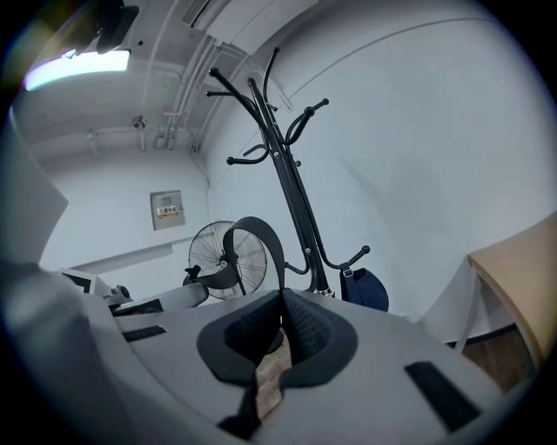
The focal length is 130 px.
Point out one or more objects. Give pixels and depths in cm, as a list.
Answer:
- coat rack (283, 147): 32.2 cm
- dark blue bag (366, 289): 26.2 cm

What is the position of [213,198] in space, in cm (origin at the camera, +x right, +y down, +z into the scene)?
(-113.5, -43.6, 208.7)

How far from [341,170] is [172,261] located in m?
2.391

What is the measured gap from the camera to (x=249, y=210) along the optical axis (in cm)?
146.5

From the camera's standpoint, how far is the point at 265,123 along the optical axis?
322mm

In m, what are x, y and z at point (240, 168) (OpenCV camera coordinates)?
(-0.473, -0.668, 1.469)

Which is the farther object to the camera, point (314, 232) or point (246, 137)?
point (246, 137)

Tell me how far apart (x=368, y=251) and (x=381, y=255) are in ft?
1.804

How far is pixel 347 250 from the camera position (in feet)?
2.681

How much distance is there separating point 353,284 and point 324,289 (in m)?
0.073

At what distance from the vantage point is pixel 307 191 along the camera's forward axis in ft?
3.125

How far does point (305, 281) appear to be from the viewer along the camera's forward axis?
3.530 ft

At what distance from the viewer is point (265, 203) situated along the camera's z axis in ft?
4.177

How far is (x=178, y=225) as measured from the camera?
1799 mm

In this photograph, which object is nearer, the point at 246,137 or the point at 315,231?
the point at 315,231

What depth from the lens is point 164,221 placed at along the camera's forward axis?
1678 mm

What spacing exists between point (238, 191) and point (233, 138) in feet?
2.365

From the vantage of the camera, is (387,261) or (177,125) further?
(177,125)
